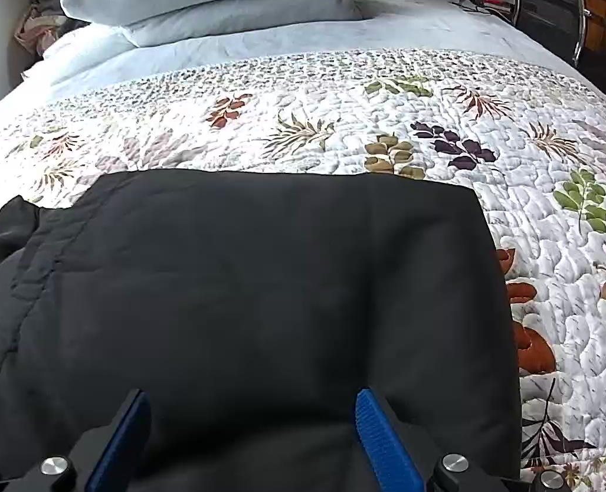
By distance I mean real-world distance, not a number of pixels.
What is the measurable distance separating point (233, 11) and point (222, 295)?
885 millimetres

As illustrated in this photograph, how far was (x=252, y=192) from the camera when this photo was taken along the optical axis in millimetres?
190

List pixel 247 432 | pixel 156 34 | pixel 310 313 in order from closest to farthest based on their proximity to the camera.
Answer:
1. pixel 247 432
2. pixel 310 313
3. pixel 156 34

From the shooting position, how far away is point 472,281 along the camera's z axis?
0.485 ft

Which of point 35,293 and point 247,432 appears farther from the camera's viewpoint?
point 35,293

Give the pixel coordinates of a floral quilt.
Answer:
(578, 249)

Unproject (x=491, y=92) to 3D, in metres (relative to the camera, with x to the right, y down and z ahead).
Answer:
(0.264, -0.218, 0.421)

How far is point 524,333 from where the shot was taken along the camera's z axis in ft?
0.581

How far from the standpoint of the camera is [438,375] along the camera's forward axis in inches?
4.80

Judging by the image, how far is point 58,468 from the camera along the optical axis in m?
0.055

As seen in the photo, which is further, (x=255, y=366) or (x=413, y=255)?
(x=413, y=255)

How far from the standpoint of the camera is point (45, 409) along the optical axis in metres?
0.112

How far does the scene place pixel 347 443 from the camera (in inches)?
4.46

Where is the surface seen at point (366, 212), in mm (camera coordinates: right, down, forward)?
(31, -17, 173)

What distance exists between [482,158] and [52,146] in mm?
595

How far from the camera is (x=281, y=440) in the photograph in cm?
11.3

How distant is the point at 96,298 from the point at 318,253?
10.4cm

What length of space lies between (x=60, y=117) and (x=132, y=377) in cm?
68.5
